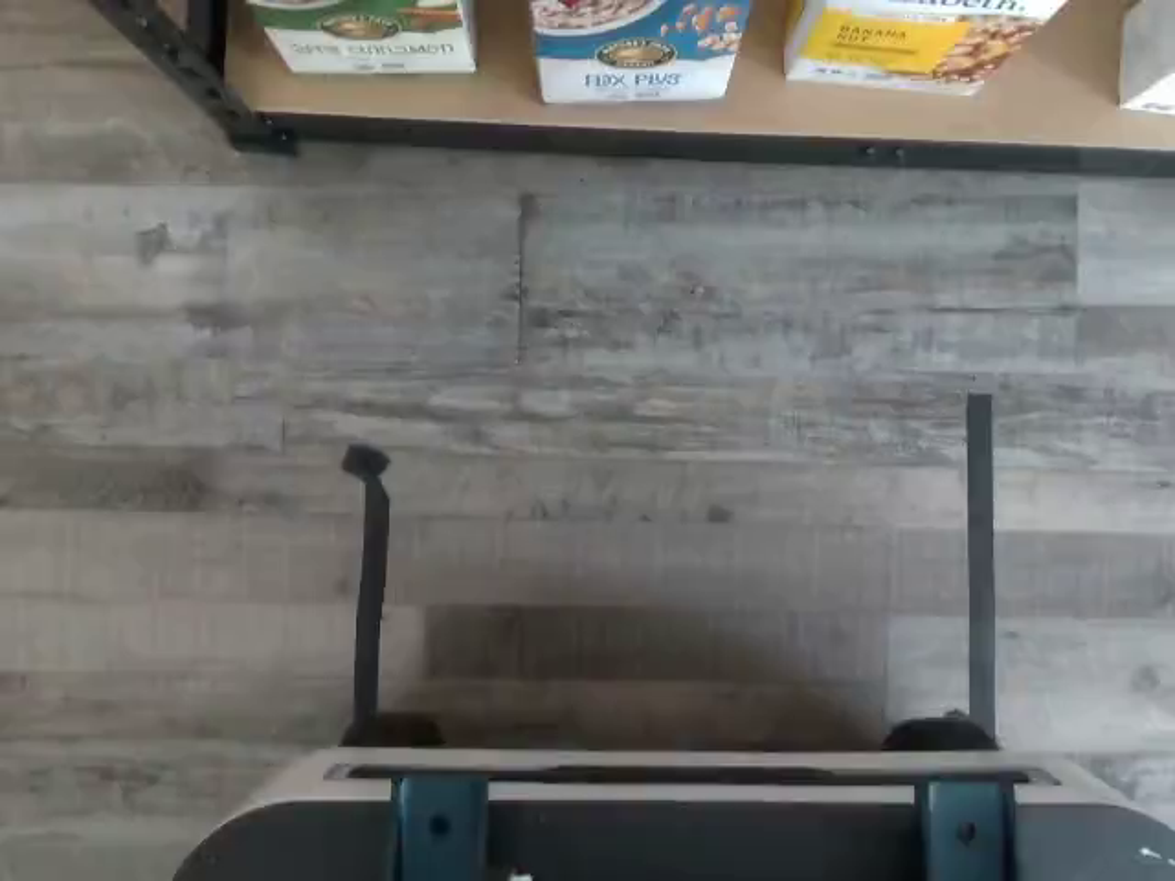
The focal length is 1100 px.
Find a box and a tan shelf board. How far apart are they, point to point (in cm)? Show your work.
Box: at (601, 50), depth: about 67.9 cm
Tan shelf board: at (1054, 96), depth: about 77.3 cm
Offset across the image: about 31.4 cm
Depth offset = 77.3 - 67.9 = 9.4 cm
Total distance = sqrt(offset across the image^2 + depth offset^2) = sqrt(31.4^2 + 9.4^2) = 32.8 cm
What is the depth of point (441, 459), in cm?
84.7
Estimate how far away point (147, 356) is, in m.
0.850
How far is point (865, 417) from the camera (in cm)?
84.6
